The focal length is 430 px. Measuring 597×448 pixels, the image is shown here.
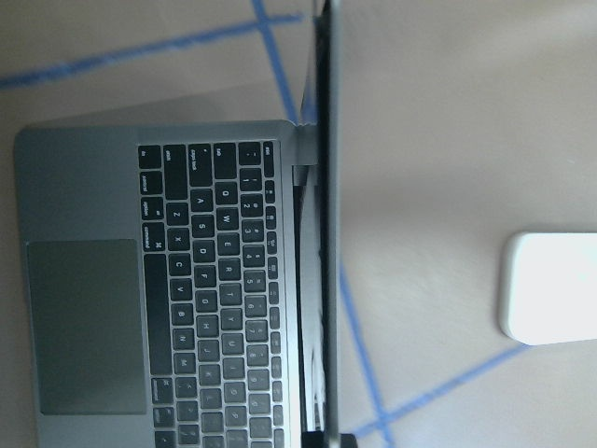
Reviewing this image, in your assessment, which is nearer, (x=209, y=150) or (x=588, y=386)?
(x=209, y=150)

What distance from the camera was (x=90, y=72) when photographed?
0.34 metres

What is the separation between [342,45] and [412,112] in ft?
0.31

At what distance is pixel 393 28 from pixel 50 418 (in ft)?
1.40

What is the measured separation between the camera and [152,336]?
0.29 meters

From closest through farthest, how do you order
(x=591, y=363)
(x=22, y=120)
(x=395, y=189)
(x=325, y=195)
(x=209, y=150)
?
(x=325, y=195) → (x=209, y=150) → (x=22, y=120) → (x=395, y=189) → (x=591, y=363)

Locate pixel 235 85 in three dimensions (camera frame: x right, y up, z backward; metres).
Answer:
(-0.054, 0.120, -0.370)

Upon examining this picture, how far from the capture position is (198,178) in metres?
0.29

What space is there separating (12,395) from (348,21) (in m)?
0.42

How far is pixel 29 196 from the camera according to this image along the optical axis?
29.4cm

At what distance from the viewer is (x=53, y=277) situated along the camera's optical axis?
0.962 ft

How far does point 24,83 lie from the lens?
1.060 ft

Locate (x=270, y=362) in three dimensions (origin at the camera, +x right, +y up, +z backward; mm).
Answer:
(-19, -92, -295)

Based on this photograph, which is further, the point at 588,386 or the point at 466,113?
the point at 588,386

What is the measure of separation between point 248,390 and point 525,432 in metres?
0.37

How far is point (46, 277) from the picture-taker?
294mm

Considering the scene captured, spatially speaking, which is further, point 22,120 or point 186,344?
point 22,120

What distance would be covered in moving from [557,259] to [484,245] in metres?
0.08

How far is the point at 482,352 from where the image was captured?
0.47 meters

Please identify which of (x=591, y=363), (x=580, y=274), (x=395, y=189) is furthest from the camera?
(x=591, y=363)

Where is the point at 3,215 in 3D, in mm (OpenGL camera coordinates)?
(-222, 9, -325)

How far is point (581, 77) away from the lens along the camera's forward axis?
19.05 inches

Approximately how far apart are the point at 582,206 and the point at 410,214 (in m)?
0.22
